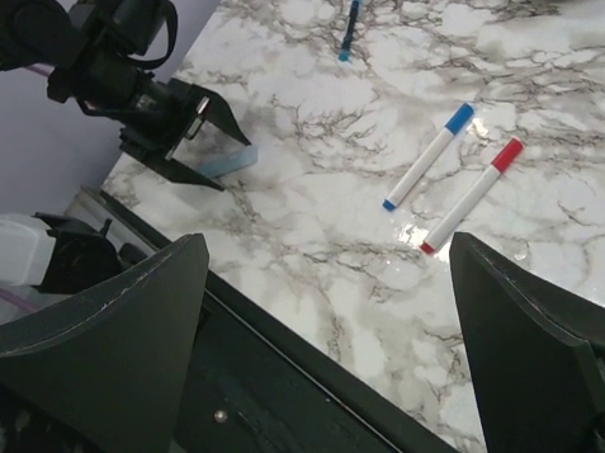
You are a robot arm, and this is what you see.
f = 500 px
<question>Suppose the picture is rotated 270 degrees clockwise. Is the blue cap at x=463, y=114 then in the top or bottom half?</question>
<answer>top</answer>
<question>Should someone who says the blue cap at x=463, y=114 appears right of the gripper in the wrist camera view be corrected?</question>
<answer>no</answer>
